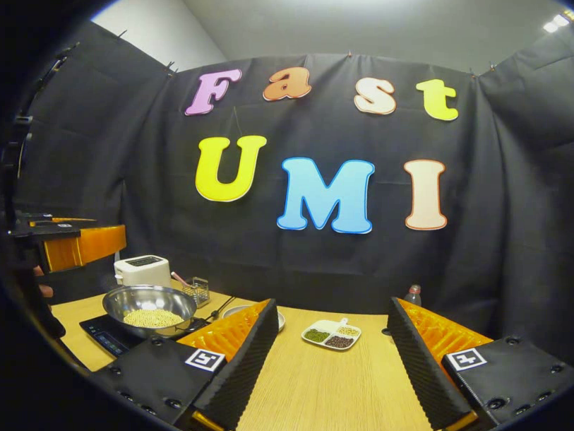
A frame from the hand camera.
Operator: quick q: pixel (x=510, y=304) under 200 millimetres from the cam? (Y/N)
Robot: N.
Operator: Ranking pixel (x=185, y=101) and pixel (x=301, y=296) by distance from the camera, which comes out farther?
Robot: pixel (x=185, y=101)
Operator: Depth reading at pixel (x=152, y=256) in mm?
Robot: 778
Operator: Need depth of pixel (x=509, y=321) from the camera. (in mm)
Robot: 409
